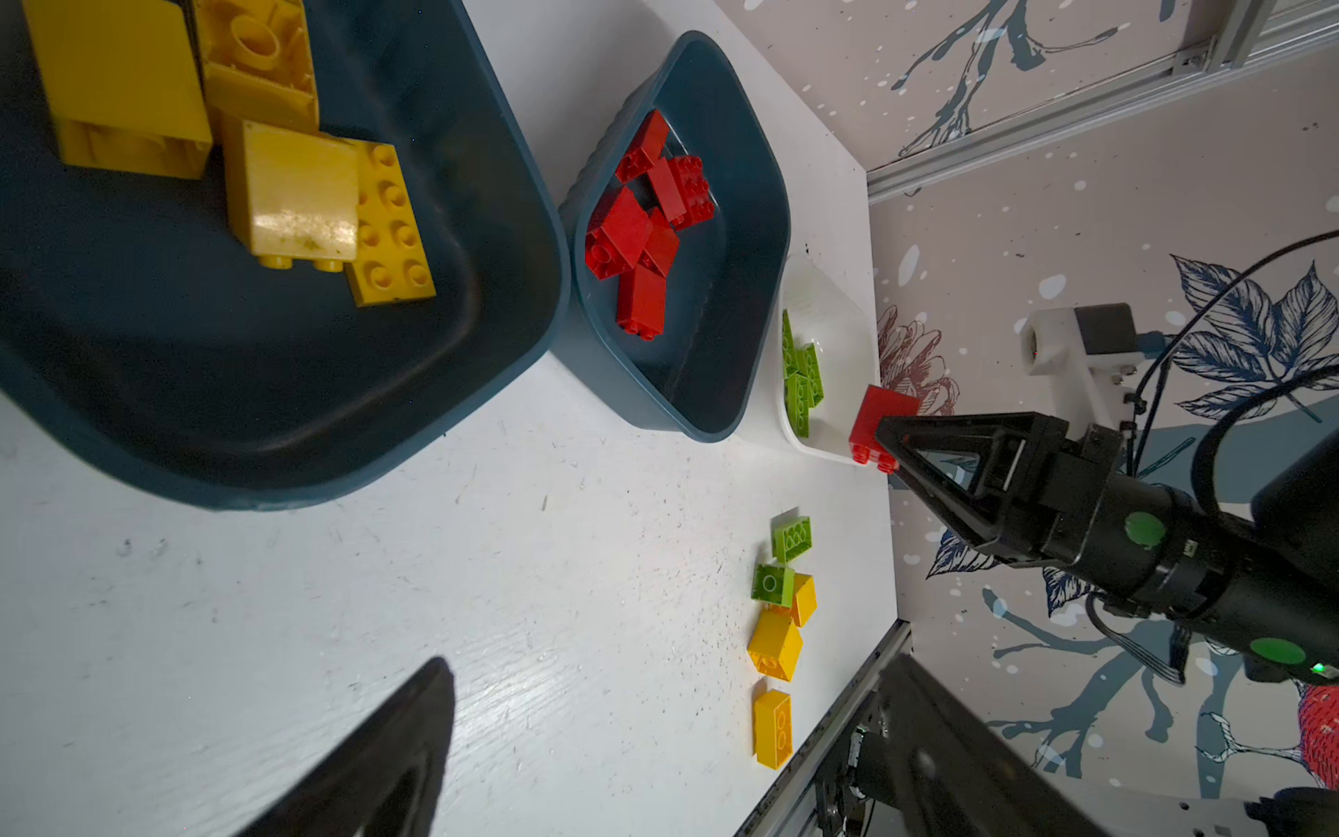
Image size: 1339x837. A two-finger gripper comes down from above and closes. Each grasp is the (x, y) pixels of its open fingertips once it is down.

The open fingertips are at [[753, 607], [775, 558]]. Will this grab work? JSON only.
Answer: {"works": true}

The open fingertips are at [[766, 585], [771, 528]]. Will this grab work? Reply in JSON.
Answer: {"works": false, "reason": "finger_hits_object"}

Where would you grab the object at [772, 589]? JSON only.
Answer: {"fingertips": [[752, 614], [776, 553]]}

